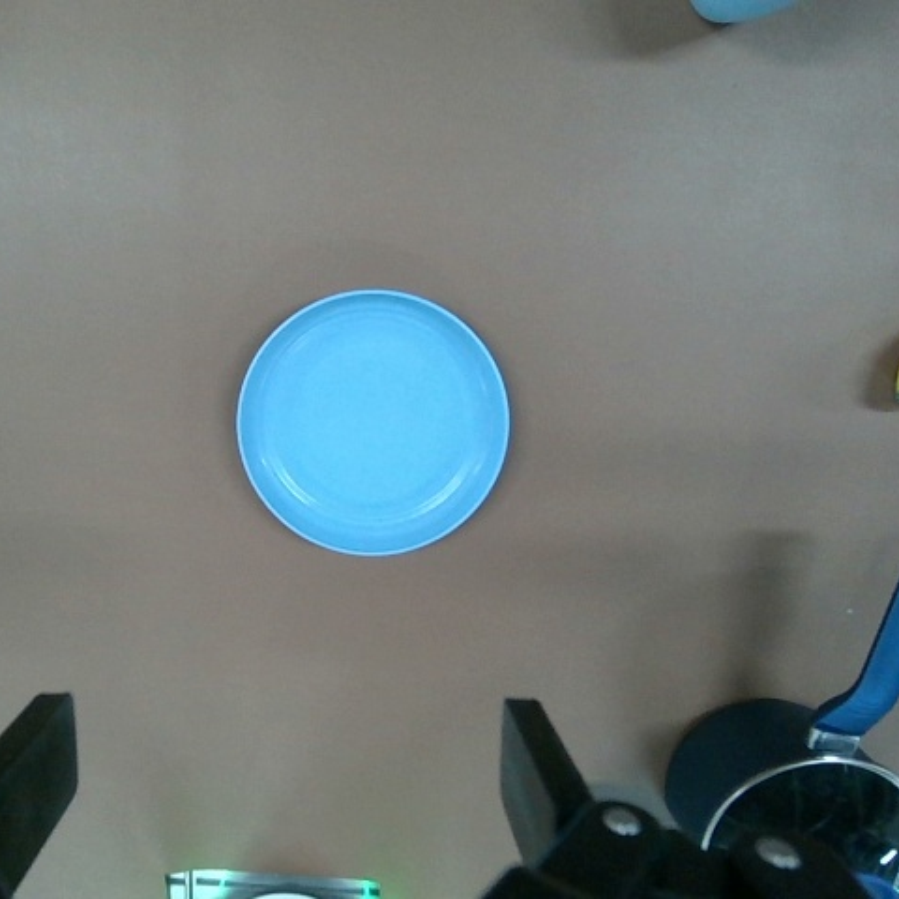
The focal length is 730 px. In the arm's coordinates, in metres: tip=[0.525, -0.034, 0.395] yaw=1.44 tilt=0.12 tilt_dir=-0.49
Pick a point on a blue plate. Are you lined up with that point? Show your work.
Blue plate: at (373, 407)
Going straight down, the gripper lands at: (345, 415)
Gap right in the picture ≈ 0.021 m
Gap up in the picture ≈ 0.006 m
Picture right, in the arm's axes = (cos(yaw), sin(yaw)) = (cos(1.44), sin(1.44)) = (0.130, 0.991)
Picture up, in the arm's axes = (-sin(yaw), cos(yaw)) = (-0.991, 0.130)
Move = gap right × picture right + gap up × picture up = 0.021 × (0.130, 0.991) + 0.006 × (-0.991, 0.130) = (-0.003, 0.022) m
Target = tip + move = (0.525, -0.034) + (-0.003, 0.022) = (0.522, -0.012) m
Length of the move = √((-0.003)² + 0.022²) = 0.022 m
Lined up (within 0.02 m)? 0.022 ≥ 0.02, so no
